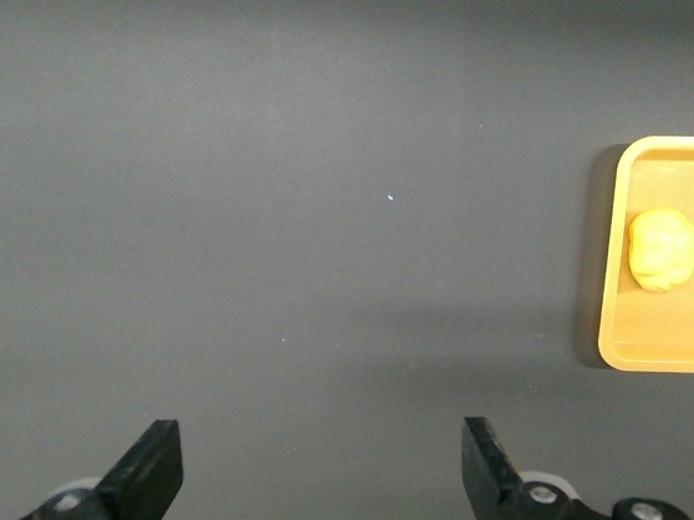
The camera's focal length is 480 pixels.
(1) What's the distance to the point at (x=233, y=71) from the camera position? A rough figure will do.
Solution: 54cm.
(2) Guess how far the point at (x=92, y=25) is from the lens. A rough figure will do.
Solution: 54cm.
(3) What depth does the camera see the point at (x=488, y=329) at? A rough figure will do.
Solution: 57cm.
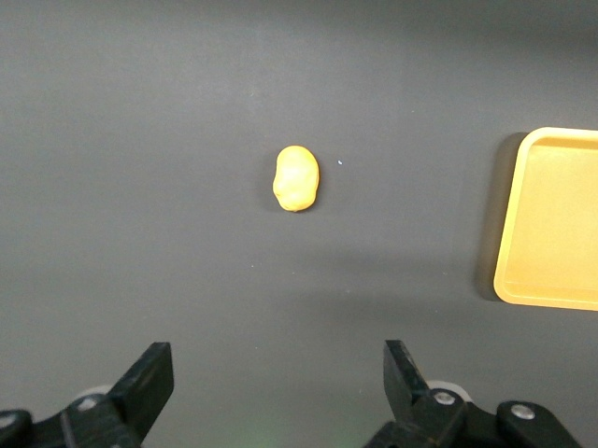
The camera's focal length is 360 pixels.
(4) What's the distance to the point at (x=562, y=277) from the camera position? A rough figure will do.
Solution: 55cm.
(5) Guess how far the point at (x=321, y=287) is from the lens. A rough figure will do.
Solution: 58cm.
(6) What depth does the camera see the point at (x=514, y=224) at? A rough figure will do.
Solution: 54cm.
